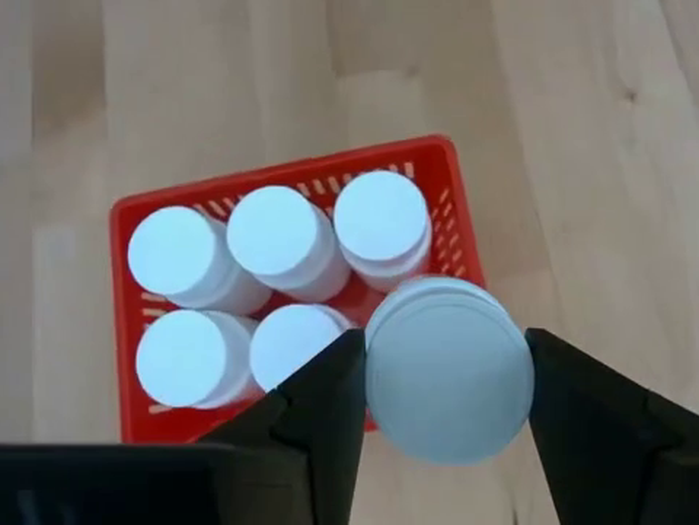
[INFO] the point at [278, 258] depth (from camera) (inches): 7
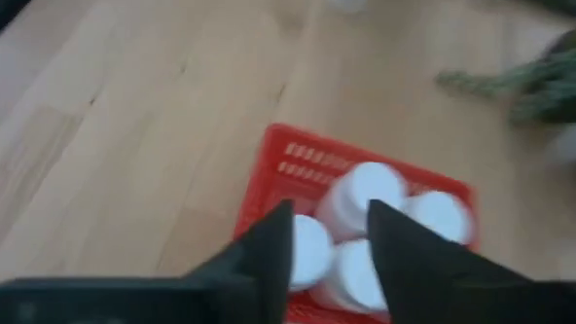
[INFO] the point at [320, 162] depth (from camera) (inches): 9
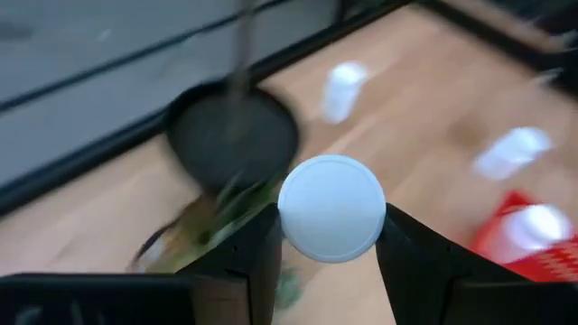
[INFO] the point at [440, 247] depth (from camera) (inches): 3
